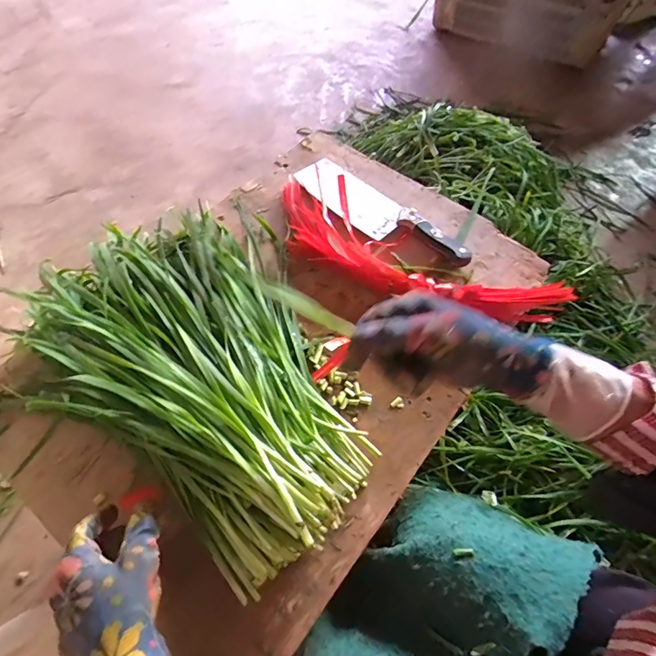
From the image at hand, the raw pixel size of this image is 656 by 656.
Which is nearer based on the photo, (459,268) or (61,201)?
(459,268)

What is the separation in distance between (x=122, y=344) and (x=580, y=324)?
0.900 metres

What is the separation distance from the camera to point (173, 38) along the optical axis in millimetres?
1618

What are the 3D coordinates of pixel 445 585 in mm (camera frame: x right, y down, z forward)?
(106, 233, 376)

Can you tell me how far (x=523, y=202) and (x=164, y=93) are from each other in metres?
1.172

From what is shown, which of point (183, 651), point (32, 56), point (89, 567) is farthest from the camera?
point (32, 56)

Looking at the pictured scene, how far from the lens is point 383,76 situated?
147.6cm

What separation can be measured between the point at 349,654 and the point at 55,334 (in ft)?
1.385

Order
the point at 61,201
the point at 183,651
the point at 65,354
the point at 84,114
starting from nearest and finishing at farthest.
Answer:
the point at 183,651 < the point at 65,354 < the point at 61,201 < the point at 84,114

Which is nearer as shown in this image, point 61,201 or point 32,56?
point 61,201

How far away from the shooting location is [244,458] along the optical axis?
0.336 m

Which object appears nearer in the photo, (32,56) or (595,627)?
(595,627)

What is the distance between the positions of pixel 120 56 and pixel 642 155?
1.822 metres

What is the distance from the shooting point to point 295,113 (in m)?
1.378

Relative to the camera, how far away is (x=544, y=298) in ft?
1.625

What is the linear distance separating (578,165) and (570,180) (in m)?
0.106

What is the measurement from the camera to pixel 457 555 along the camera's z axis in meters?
0.379

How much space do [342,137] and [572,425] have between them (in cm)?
122.2

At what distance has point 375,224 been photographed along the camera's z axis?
573 millimetres

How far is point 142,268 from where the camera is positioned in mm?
485

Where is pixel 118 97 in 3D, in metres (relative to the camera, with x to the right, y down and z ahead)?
(-0.682, -0.750, 1.352)

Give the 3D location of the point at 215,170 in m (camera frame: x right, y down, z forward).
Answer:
(-0.311, -0.435, 1.149)

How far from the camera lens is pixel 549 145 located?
128.8 centimetres
